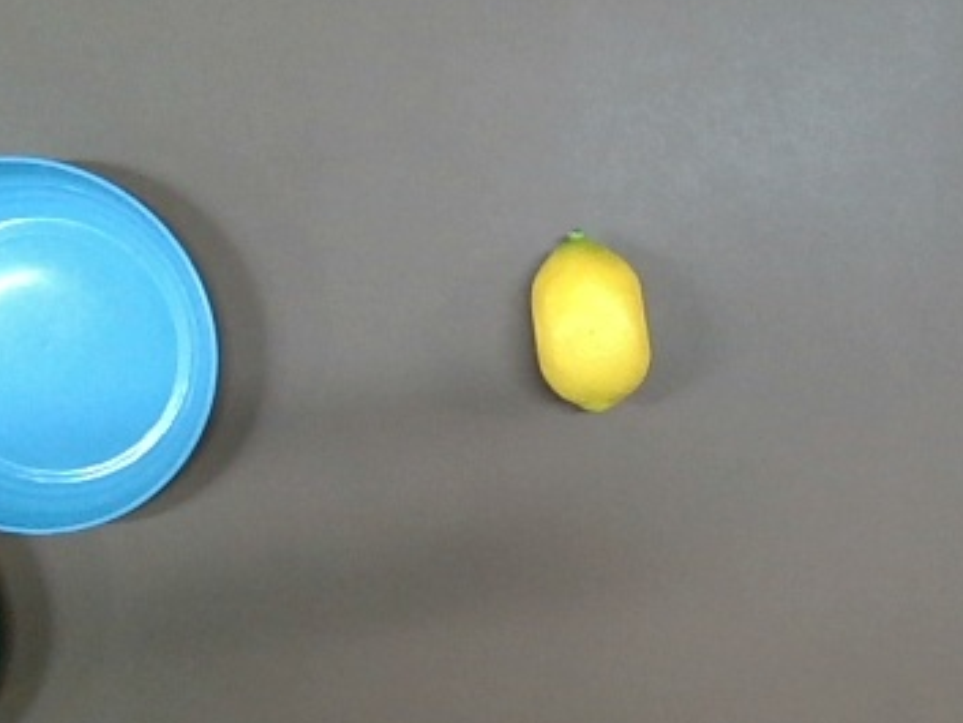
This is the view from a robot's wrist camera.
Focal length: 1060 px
wondering how long the lemon is
Answer: That's around 9.4 cm.
Does a 10 cm opening suffice to grasp the lemon across its width? Write 1 for yes and 0 for no.
Answer: 1
Next, the distance between the blue plate @ 23,323 and the lemon @ 587,304.
Answer: approx 30.4 cm
